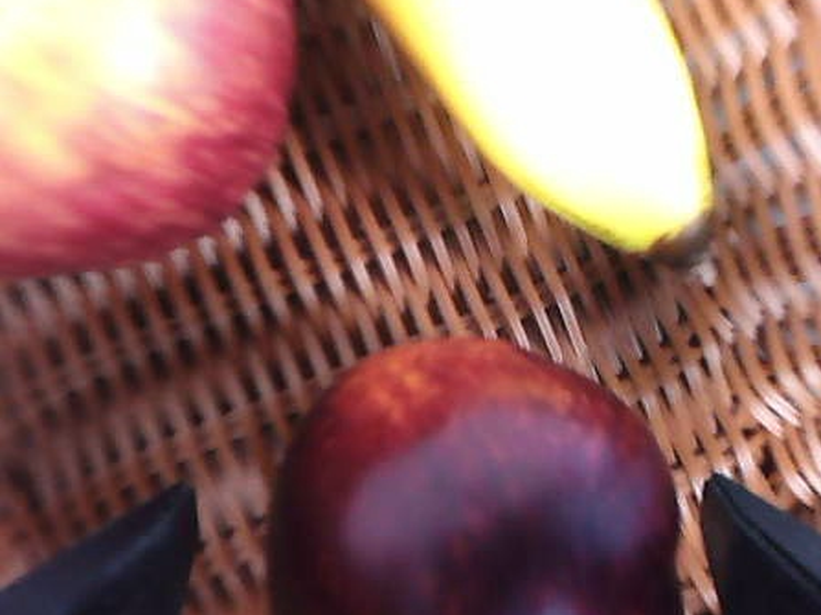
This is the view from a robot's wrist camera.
To make the red-yellow apple bump the plum by a sideways shove, should the shove go rightward or leftward, as the camera sees it?
Answer: rightward
To centre the red-yellow apple in a zoomed-in view, which direction should the view window pan, left or right?
Answer: left
